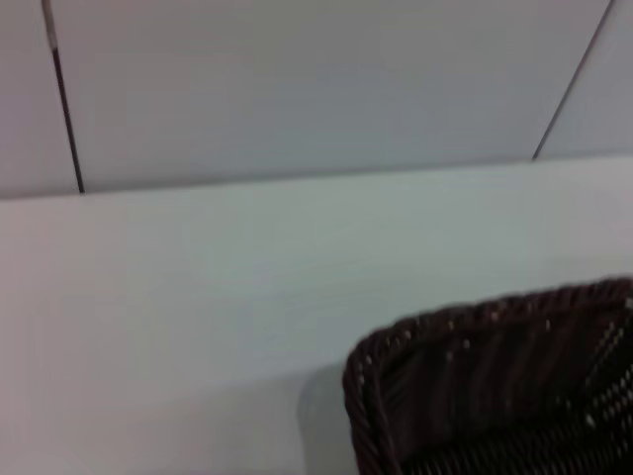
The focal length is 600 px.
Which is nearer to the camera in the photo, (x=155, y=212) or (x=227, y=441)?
(x=227, y=441)

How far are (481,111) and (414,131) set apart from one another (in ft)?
0.192

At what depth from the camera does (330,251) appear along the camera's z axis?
0.442 metres

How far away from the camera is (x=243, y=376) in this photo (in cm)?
35.9

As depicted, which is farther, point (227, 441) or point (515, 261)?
point (515, 261)

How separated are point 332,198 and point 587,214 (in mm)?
220

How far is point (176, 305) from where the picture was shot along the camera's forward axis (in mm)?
390

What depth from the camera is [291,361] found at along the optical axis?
37.0 cm

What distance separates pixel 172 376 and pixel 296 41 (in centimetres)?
24.0

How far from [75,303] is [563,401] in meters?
0.315

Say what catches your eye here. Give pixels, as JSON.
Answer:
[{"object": "brown basket", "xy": [495, 387]}]

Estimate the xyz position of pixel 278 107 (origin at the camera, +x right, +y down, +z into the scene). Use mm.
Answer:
(-24, -101, 460)

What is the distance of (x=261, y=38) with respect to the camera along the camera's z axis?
0.415m

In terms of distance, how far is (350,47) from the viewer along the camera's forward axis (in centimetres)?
43.8

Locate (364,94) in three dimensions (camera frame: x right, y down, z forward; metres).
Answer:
(0.043, -0.114, 0.471)

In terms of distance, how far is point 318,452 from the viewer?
0.332 m

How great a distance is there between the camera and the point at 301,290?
16.21 inches
